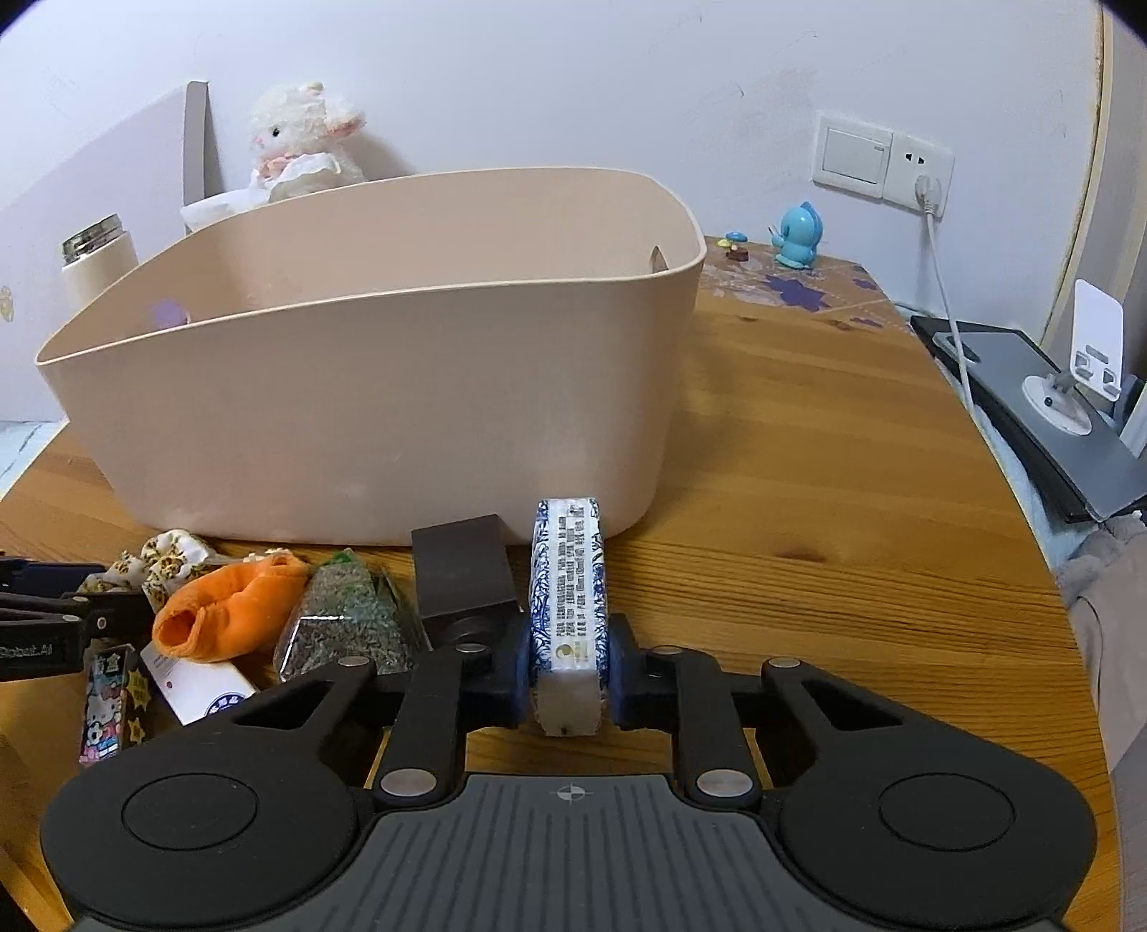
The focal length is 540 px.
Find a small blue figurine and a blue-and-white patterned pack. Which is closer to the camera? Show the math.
Small blue figurine: pixel (795, 234), depth ≈ 45.5 cm
Blue-and-white patterned pack: pixel (567, 596), depth ≈ 13.2 cm
Depths: 13.2 < 45.5
Answer: blue-and-white patterned pack
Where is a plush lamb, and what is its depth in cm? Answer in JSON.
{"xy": [302, 137], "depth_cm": 41.7}
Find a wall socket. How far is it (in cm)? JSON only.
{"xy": [917, 168], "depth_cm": 41.9}
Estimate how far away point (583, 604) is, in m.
0.130
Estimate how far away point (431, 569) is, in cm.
17.2
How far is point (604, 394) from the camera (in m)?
0.155
